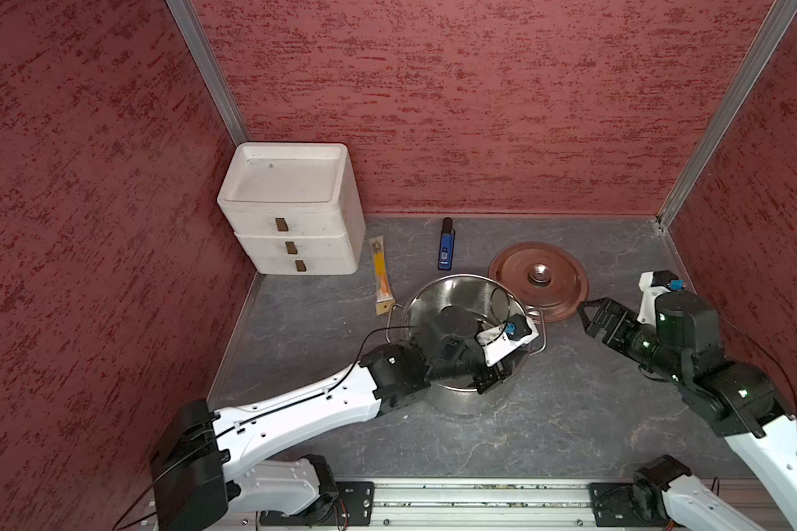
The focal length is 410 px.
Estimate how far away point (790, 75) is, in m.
0.821
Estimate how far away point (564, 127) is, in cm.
103.2
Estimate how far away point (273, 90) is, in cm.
96.0
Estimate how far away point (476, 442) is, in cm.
82.6
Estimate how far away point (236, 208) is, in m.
0.924
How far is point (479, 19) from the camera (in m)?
0.836
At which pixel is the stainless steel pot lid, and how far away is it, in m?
(549, 277), 1.068 m
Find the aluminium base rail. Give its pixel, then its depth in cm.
(401, 506), 76.5 cm
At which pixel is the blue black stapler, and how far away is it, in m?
(448, 233), 1.133 m
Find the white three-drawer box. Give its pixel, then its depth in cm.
(292, 208), 91.4 cm
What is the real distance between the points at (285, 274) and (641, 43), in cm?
101.5
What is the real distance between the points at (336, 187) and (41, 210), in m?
0.490
